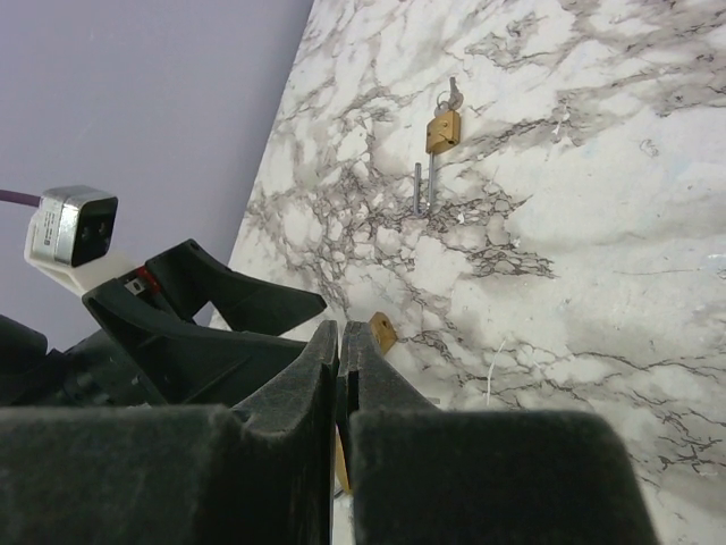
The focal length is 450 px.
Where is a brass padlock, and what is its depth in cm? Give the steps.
Pixel: (445, 130)
Edges: (442, 114), (442, 151)
Span in pixels = 151 - 114 = 37 px
True span ≈ 3.0 cm
Distance = focal length × true span / span in pixels = 450 × 3.0 / 37 = 36.5 cm
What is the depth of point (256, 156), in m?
0.724
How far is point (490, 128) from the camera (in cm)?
32.8
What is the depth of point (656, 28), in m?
0.246
